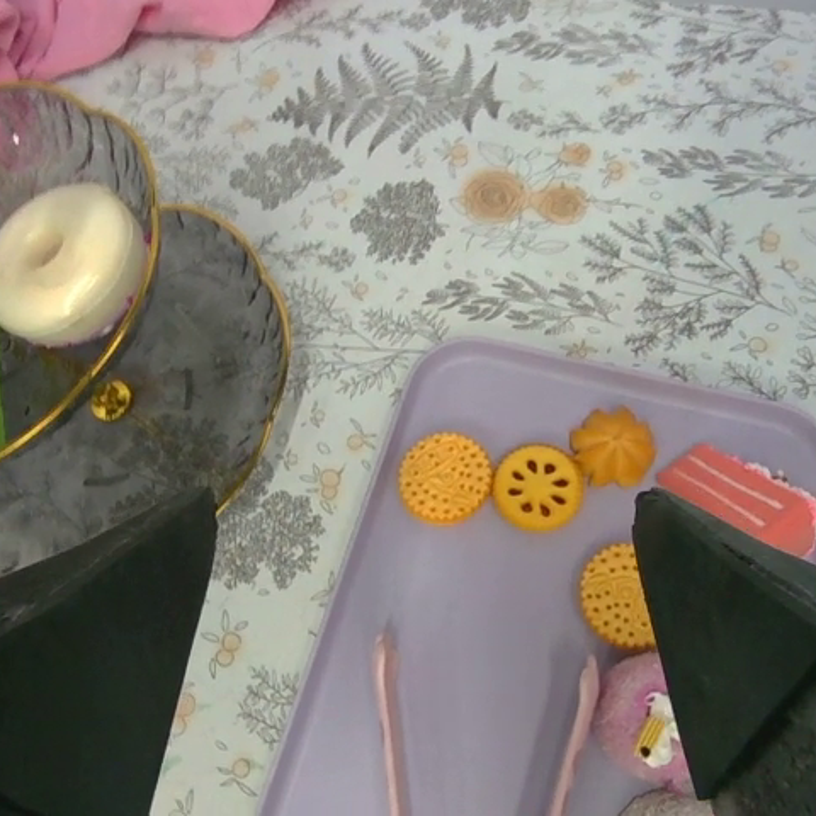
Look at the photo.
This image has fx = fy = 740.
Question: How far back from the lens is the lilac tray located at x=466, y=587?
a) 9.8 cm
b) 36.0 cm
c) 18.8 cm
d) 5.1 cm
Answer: b) 36.0 cm

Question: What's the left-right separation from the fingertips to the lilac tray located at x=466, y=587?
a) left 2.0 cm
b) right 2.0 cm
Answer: b) right 2.0 cm

